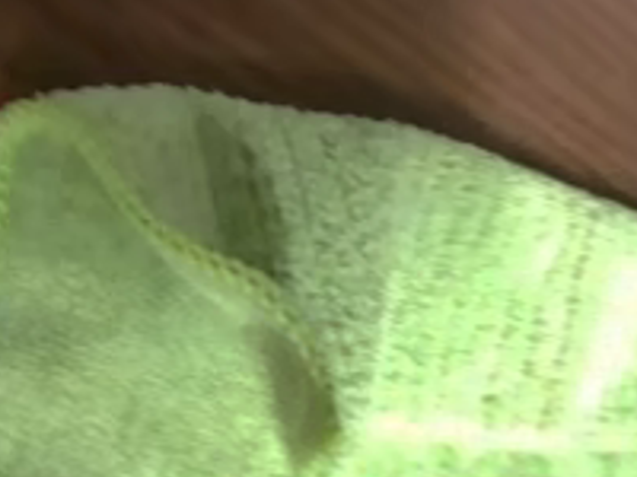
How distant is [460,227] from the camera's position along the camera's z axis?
21.2 centimetres

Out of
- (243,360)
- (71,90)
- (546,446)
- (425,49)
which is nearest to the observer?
(71,90)

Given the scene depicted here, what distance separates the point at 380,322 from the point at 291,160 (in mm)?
38

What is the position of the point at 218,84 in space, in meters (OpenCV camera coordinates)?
(-0.017, -0.028, 0.188)

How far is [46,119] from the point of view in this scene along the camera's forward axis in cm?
16.8

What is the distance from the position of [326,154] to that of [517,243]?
0.178 ft

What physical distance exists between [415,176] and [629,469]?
113mm

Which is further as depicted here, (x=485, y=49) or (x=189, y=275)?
(x=485, y=49)

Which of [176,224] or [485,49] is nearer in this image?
[176,224]

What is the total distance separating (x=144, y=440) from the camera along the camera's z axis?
184 millimetres

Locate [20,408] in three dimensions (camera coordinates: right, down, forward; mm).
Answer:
(-47, 27, 171)

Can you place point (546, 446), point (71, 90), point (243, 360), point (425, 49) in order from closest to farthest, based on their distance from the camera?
point (71, 90), point (243, 360), point (425, 49), point (546, 446)

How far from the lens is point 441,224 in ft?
0.686

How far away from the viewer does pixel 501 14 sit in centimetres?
23.0

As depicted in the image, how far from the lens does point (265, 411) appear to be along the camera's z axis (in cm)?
19.9

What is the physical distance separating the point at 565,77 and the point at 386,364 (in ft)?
0.286

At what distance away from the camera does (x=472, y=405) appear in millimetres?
225

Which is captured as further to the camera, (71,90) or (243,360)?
(243,360)

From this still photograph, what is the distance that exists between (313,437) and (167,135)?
0.222ft

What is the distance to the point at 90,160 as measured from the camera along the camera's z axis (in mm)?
172

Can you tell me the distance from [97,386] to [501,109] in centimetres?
11.0

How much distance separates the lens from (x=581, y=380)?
242mm

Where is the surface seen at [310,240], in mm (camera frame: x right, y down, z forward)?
(-1, 0, 188)
